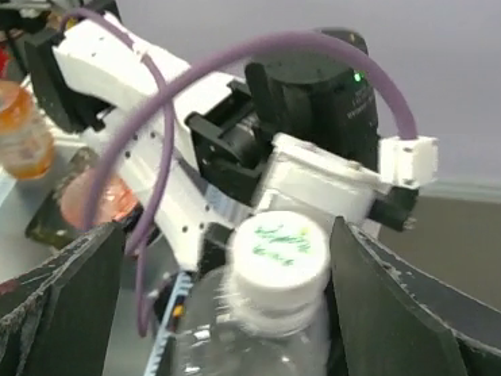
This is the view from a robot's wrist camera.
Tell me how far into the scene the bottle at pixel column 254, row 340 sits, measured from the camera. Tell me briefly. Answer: Roughly 17.5 centimeters.
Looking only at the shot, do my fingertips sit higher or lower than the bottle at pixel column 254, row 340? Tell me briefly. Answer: The fingertips are higher in the shot.
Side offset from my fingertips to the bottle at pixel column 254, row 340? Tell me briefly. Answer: Around 0.8 centimeters to the right.
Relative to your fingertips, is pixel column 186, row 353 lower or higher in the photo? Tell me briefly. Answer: In the photo, pixel column 186, row 353 appears lower than the fingertips.
